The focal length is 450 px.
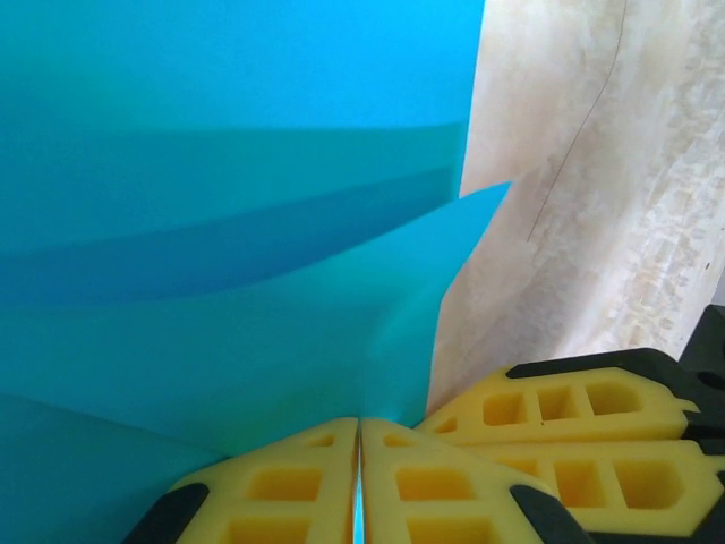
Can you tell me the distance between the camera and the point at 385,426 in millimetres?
84

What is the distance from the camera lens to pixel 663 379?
0.089 m

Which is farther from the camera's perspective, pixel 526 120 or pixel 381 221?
pixel 526 120

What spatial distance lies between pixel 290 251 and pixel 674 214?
23.5 cm

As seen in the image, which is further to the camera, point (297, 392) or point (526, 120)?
point (526, 120)

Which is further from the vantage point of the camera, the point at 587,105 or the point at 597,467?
the point at 587,105

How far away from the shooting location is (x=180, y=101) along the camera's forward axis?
5.1 cm

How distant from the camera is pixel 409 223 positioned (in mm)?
85

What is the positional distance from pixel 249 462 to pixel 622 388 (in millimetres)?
75

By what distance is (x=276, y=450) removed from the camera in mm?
74

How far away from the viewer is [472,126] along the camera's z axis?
0.291 feet

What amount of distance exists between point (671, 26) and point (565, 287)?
0.090m

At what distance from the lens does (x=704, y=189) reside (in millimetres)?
255

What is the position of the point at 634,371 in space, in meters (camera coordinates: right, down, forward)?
(0.060, 0.020, 0.094)

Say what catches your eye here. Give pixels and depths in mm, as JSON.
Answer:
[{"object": "folded teal paper sheet", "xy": [227, 227], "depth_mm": 59}]

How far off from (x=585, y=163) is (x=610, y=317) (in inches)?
4.06

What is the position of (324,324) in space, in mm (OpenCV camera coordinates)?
(-5, 8, 78)

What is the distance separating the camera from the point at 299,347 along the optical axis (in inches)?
2.96
